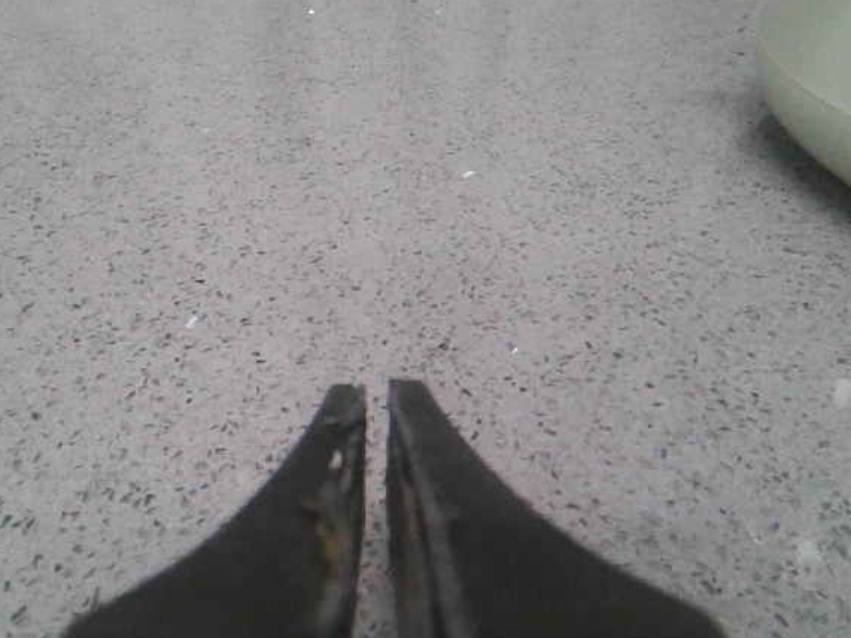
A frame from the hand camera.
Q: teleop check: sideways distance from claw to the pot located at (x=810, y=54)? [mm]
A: 143 to the right
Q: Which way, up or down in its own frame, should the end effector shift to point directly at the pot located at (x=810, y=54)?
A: up
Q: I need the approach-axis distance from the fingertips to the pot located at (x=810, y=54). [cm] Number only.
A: 14.9
